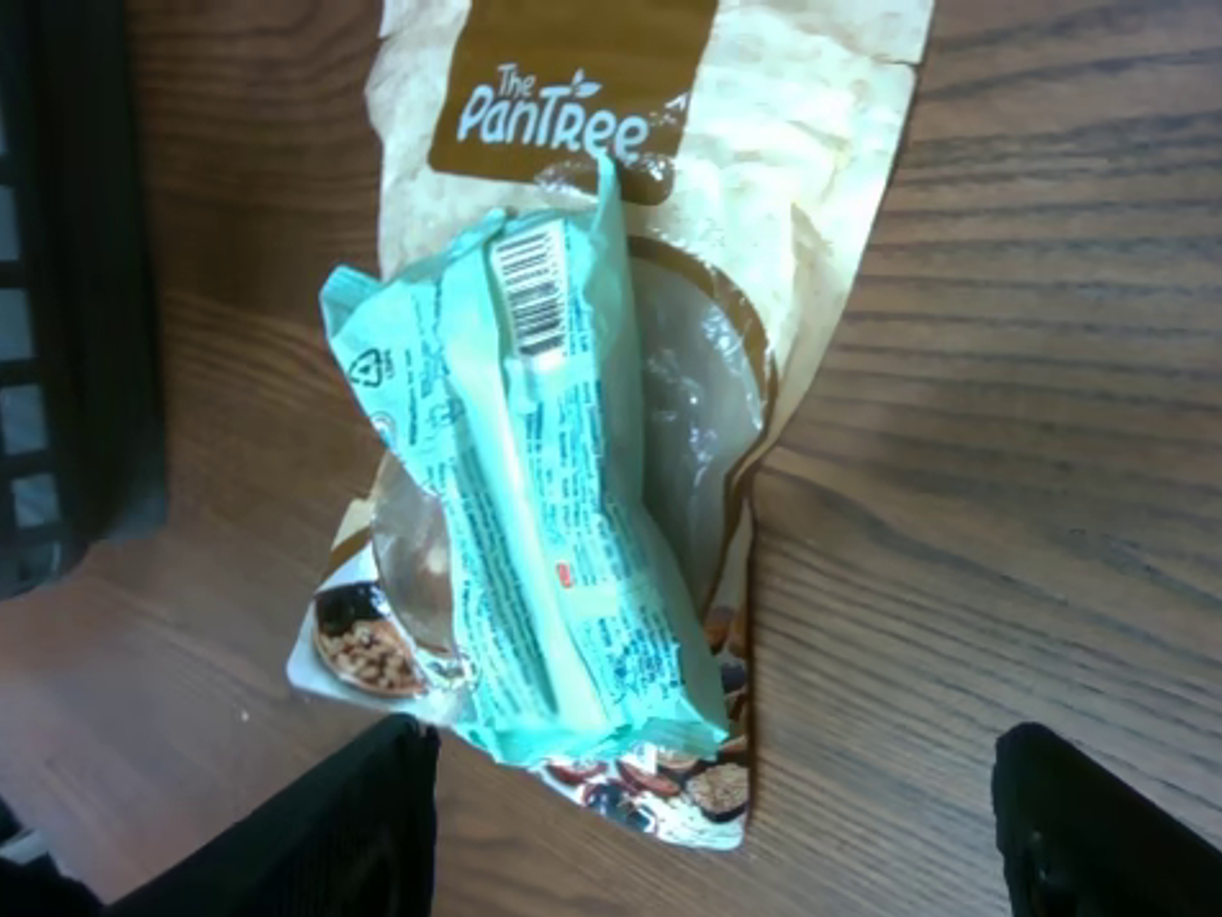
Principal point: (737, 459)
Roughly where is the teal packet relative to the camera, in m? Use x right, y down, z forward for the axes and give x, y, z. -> (-0.052, -0.023, 0.171)
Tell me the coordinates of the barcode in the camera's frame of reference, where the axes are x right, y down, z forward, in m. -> (-0.043, -0.042, 0.171)
